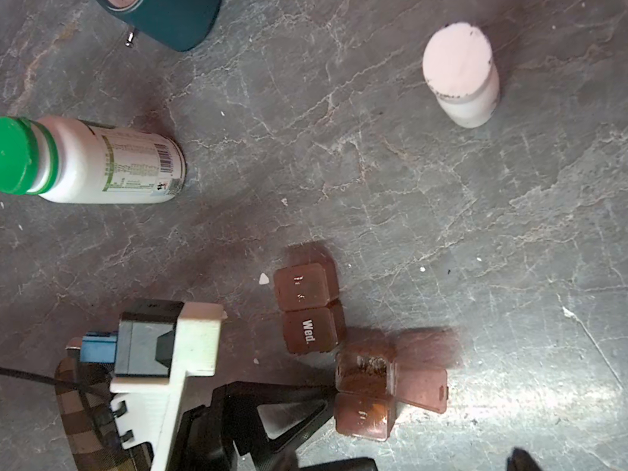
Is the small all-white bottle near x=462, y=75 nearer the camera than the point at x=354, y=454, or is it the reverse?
The closer one is the small all-white bottle near x=462, y=75.

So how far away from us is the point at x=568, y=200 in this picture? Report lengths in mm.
Maybe 216 millimetres.

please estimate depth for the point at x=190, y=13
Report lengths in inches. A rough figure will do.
It's about 12 inches away.

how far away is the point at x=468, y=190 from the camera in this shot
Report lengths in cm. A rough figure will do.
Roughly 24 centimetres from the viewpoint.

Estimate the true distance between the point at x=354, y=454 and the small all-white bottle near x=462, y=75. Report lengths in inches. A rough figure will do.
That's roughly 10 inches.

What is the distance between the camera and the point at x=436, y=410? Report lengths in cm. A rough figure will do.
The point at x=436, y=410 sits about 24 centimetres away.

